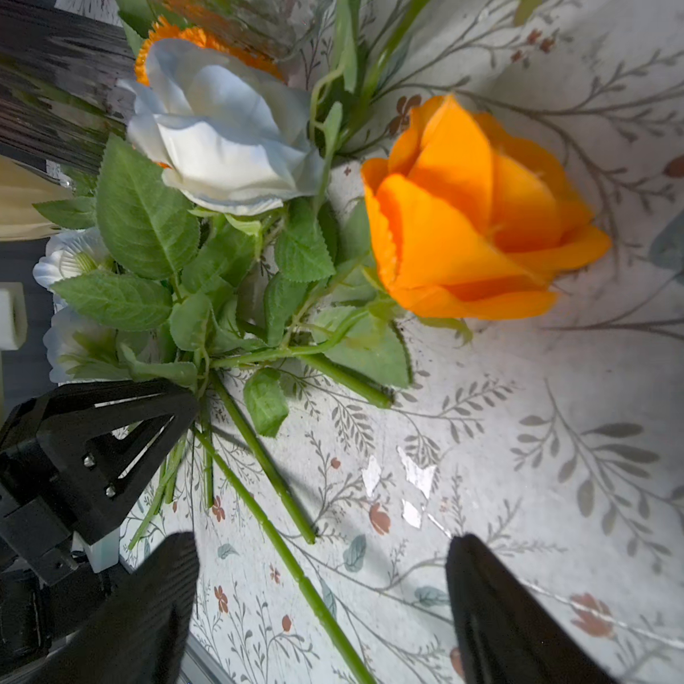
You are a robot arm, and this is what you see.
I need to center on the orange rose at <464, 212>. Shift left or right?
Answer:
right
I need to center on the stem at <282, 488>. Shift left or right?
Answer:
left
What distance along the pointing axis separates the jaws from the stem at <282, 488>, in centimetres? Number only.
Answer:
10.1
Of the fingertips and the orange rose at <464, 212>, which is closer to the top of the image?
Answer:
the orange rose at <464, 212>
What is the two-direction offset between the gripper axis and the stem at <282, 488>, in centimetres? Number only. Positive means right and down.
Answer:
(-2.6, 8.7)
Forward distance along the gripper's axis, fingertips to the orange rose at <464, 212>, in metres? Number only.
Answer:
0.041
